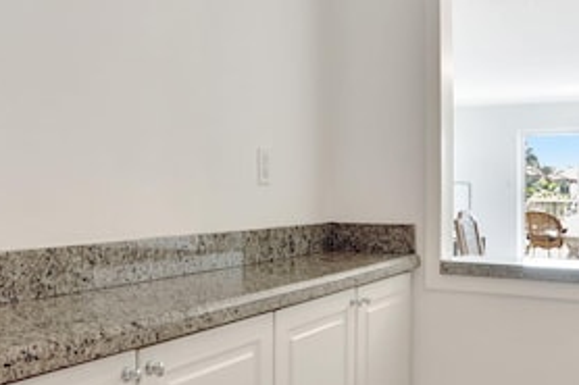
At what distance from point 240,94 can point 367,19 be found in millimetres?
682

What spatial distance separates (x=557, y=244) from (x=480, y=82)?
1875mm

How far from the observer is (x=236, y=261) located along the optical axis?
2183 millimetres

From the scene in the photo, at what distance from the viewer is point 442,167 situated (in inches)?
98.3

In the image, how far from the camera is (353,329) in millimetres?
2075

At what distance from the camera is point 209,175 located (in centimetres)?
210

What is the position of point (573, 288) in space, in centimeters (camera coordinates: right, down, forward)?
(91, 31, 228)

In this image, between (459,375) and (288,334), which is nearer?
(288,334)

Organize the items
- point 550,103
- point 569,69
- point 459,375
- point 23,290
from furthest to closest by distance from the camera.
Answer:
1. point 550,103
2. point 569,69
3. point 459,375
4. point 23,290

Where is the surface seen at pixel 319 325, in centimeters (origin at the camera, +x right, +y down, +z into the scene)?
(8, 36, 189)

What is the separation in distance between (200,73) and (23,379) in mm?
1207

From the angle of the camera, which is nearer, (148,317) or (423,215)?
(148,317)

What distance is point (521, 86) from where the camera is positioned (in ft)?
25.0

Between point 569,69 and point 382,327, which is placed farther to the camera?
point 569,69

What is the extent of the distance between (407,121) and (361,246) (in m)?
0.49

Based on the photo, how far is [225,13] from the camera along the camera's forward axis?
2.17 metres

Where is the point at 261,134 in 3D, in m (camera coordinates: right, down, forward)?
(-0.10, -0.20, 2.34)

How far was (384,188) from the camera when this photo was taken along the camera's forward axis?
2.60m

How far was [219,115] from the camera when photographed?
214cm

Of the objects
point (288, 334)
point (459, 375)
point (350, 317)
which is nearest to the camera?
point (288, 334)

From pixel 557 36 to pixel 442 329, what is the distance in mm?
3480

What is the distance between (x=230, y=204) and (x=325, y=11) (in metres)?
0.96

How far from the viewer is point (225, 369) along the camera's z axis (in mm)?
1510
